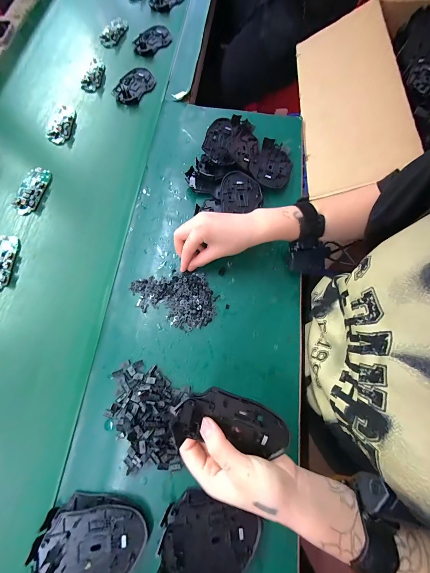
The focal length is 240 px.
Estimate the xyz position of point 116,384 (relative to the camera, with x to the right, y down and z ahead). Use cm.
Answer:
(-13.8, 13.7, 33.3)

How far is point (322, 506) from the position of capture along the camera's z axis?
0.755ft

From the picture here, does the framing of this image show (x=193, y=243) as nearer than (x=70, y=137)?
Yes

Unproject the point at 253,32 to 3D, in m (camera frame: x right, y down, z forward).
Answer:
(0.148, -0.983, 0.923)

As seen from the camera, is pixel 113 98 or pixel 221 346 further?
pixel 113 98

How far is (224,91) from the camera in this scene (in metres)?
1.319

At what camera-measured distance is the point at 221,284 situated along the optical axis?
15.26 inches

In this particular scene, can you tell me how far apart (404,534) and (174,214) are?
19.47 inches

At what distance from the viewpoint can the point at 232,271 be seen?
39.4cm

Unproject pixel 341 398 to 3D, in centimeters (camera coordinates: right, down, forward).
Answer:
(14.1, 12.5, 26.6)

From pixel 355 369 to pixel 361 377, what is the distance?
1.2 centimetres

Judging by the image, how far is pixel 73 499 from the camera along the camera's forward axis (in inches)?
11.40

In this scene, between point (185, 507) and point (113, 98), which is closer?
point (185, 507)

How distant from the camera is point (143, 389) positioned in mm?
323

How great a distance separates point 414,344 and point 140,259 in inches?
14.26

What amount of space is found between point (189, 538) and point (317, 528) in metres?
0.145

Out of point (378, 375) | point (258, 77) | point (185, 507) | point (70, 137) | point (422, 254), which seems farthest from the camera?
point (258, 77)

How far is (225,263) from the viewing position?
0.399 metres

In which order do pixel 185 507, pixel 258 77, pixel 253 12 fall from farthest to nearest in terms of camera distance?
pixel 258 77 → pixel 253 12 → pixel 185 507

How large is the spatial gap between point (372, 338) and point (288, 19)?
108.8cm

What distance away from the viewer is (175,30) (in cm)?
60.3

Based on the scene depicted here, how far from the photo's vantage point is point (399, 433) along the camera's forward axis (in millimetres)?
194
